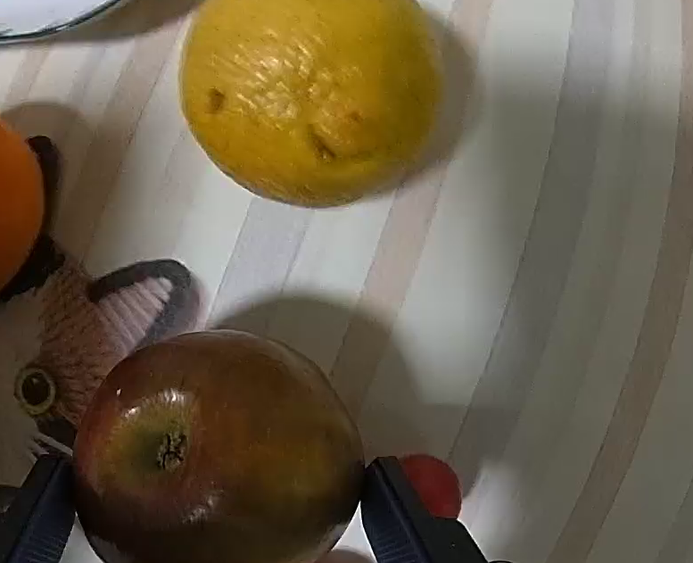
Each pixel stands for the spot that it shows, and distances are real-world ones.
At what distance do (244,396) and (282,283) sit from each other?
59 millimetres

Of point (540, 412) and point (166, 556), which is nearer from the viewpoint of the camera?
point (166, 556)

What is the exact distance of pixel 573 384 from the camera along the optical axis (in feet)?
0.489

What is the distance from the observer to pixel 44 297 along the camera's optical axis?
154 mm

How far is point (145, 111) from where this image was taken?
0.160m

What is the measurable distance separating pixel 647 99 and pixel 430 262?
0.098m

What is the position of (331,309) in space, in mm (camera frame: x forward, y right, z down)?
(152, -4, 8)

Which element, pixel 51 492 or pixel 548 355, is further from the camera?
pixel 548 355

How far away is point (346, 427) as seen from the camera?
11.0 centimetres

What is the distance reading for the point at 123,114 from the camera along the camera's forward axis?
160 millimetres

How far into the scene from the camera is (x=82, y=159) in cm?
15.9

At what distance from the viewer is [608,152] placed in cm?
15.6

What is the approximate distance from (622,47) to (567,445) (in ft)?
0.423

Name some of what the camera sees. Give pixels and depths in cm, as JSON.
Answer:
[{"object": "striped table", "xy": [622, 164], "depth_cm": 15.6}, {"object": "red apple", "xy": [221, 467], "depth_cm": 9.1}]

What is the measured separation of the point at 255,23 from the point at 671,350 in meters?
0.146

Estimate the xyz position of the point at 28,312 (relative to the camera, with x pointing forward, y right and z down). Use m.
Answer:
(0.154, -0.099, 0.009)

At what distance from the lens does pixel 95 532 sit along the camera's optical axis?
0.301 ft
